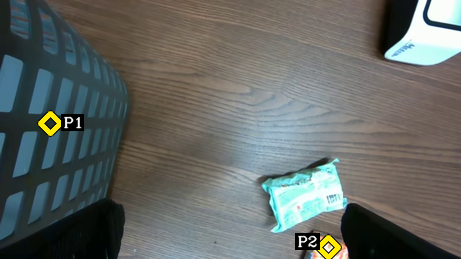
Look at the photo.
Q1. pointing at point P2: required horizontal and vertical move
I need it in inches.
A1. right 5.5, then down 8.9

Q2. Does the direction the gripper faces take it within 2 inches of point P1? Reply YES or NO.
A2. NO

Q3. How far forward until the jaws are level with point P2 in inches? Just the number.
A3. 6.2

